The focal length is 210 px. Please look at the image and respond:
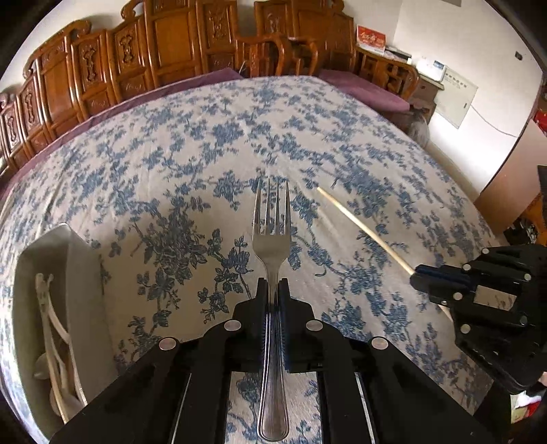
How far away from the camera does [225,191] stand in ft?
0.73

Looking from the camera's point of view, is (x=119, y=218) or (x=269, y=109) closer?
(x=119, y=218)

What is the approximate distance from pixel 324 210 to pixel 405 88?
3.996 feet

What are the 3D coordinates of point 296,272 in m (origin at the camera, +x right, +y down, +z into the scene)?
(0.020, 0.034, 0.178)

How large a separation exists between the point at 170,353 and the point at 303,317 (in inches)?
2.28

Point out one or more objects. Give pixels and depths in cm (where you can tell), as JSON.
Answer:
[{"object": "white rectangular plastic organiser tray", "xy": [78, 270]}, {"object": "shiny stainless-steel fork", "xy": [272, 239], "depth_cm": 14.5}]

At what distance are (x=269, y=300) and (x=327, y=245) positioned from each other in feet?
0.33

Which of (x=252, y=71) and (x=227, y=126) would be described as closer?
(x=227, y=126)

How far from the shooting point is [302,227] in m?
0.20

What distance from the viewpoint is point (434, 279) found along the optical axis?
0.13 meters

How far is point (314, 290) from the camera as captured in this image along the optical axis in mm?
169

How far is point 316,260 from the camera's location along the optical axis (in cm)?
18.5

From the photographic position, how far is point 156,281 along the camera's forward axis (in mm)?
164

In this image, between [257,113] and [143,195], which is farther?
[257,113]

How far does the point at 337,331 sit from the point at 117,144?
0.42 m

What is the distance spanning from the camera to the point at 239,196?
8.68 inches

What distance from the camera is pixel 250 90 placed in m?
0.41

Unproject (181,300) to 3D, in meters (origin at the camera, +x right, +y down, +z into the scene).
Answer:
(-0.076, 0.056, 0.157)
